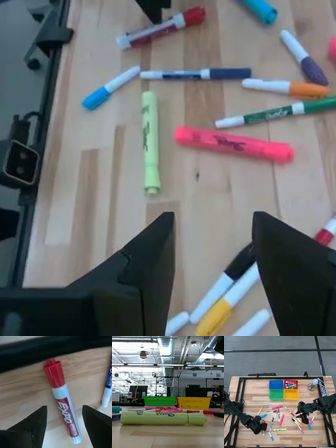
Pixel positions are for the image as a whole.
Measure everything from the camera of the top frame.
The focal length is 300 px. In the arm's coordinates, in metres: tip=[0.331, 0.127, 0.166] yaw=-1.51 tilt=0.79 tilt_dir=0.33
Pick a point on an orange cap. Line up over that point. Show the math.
Orange cap: pixel (226, 298)
Spot straight below the gripper: (248, 265)
Error right in the image ~ -0.021 m
Error up in the image ~ -0.027 m
Image right, in the arm's axes = (cos(yaw), sin(yaw)) = (cos(-1.51), sin(-1.51)) = (0.061, -0.998)
Image up, in the arm's axes = (-sin(yaw), cos(yaw)) = (0.998, 0.061)
Move = error right * image right + error up * image up = -0.021 * (0.061, -0.998) + (-0.027) * (0.998, 0.061) = (-0.028, 0.019) m
New position = tip + move = (0.331, 0.127) + (-0.028, 0.019) = (0.303, 0.146) m
Length of the move = sqrt((-0.028)**2 + 0.019**2) = 0.034 m
Lined up to begin with (within 0.02 m)? 0.034 >= 0.02, so no
